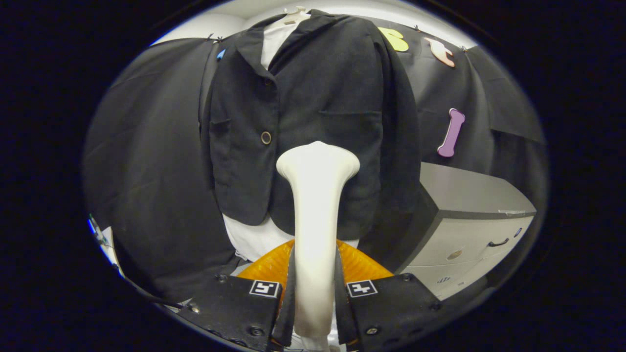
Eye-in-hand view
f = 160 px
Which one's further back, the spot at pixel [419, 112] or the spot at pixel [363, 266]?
The spot at pixel [419, 112].

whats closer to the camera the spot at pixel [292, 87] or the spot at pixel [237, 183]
The spot at pixel [292, 87].

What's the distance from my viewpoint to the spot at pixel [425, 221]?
Roughly 20.7 centimeters.

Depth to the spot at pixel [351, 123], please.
Roughly 21.1 centimeters.

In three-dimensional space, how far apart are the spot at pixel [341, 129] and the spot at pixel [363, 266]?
Roughly 19.6 centimeters.

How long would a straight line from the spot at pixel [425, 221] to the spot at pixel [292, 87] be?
Roughly 33.0 centimeters.

